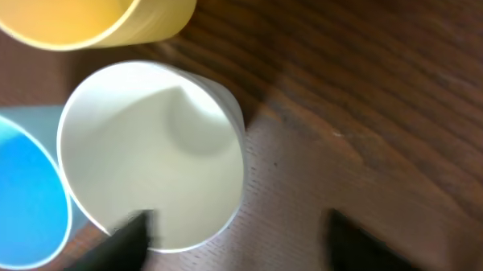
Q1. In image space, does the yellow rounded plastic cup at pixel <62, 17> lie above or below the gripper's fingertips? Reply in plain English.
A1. The yellow rounded plastic cup at pixel <62, 17> appears above the gripper's fingertips in the shot.

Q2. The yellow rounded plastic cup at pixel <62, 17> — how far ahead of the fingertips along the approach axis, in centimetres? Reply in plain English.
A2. For the fingertips to be even with the yellow rounded plastic cup at pixel <62, 17>, the arm must advance 5.2 cm.

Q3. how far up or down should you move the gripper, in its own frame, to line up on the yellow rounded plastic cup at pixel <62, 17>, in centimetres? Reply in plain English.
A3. The up/down move of the end effector in its own frame that lines it up with the yellow rounded plastic cup at pixel <62, 17> is 6.7 cm up.

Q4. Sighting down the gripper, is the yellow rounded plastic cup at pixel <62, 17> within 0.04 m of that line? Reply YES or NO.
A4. NO

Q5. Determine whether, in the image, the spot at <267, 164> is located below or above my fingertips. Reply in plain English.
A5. In the image, the spot at <267, 164> is above the fingertips.

